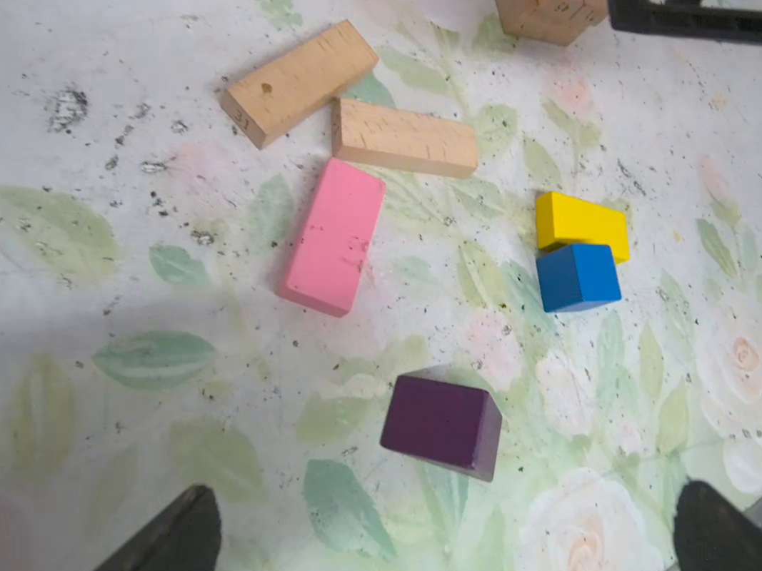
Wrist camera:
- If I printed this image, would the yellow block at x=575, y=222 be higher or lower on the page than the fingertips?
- Higher.
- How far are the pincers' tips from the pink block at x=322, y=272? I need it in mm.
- About 121 millimetres.
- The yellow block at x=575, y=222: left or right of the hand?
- Right.
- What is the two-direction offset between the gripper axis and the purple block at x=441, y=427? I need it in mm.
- Left: 2 millimetres, down: 65 millimetres.
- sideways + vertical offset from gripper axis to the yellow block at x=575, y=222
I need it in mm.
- Right: 75 millimetres, down: 29 millimetres.
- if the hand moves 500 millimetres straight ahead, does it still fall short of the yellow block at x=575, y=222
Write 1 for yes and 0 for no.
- 0
